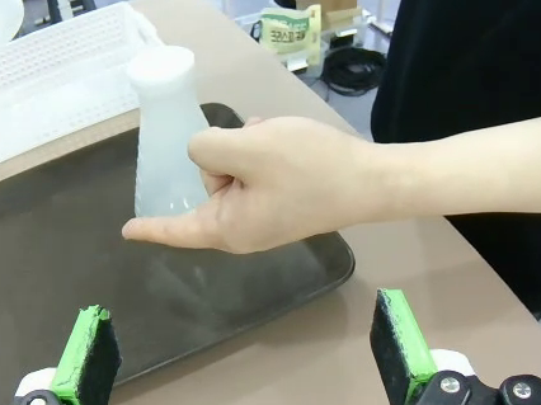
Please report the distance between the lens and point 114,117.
56.8 centimetres.
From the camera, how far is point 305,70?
Roughly 216.2 centimetres from the viewpoint.
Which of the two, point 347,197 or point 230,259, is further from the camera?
Farther: point 230,259
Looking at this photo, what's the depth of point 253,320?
Depth: 37.3 centimetres.
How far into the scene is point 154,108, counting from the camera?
It's 32.8 centimetres away.
